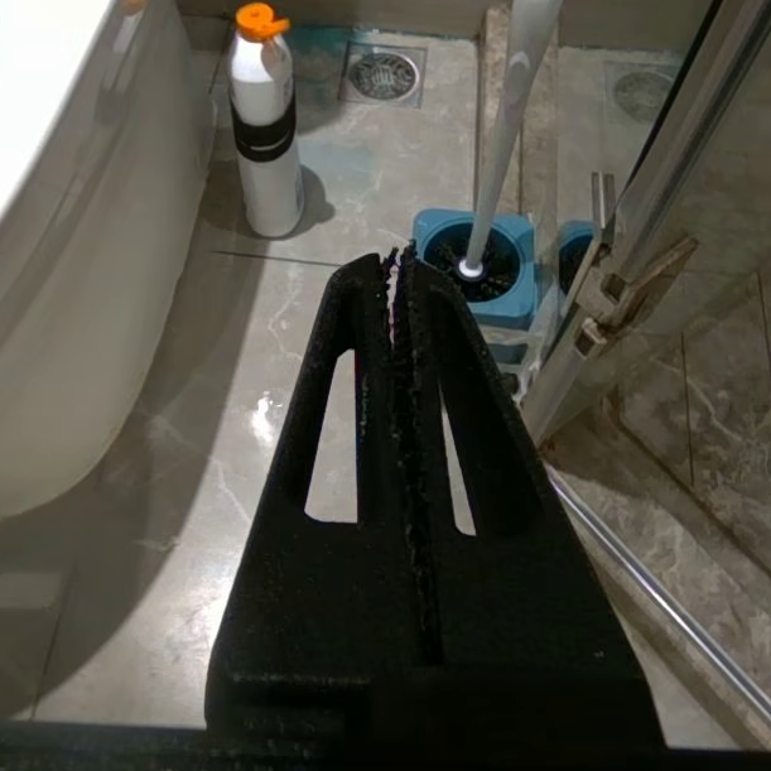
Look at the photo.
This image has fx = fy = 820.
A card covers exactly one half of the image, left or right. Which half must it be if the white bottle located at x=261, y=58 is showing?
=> right
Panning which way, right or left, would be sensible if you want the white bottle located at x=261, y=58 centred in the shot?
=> left
